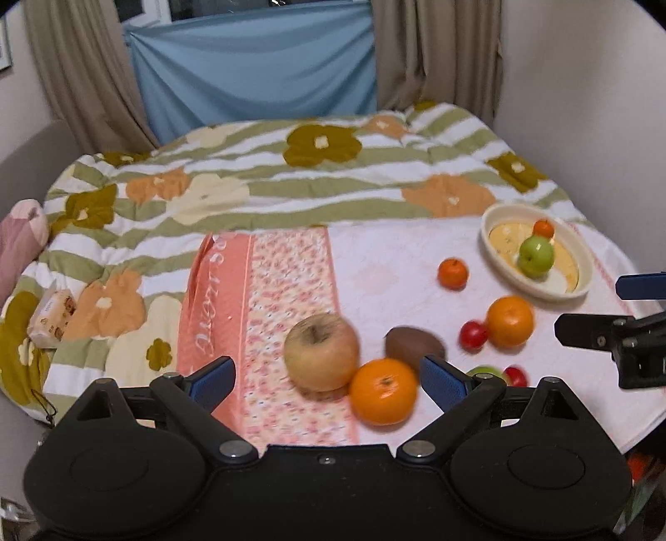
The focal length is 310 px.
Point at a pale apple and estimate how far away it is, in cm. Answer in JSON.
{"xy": [321, 352], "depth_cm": 25.6}
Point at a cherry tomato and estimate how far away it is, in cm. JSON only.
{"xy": [516, 375], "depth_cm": 25.9}
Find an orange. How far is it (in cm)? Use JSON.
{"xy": [383, 391], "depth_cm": 24.2}
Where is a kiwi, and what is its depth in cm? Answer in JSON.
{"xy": [414, 344], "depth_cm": 28.1}
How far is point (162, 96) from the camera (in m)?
1.14
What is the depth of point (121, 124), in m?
1.05
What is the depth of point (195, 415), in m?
0.07
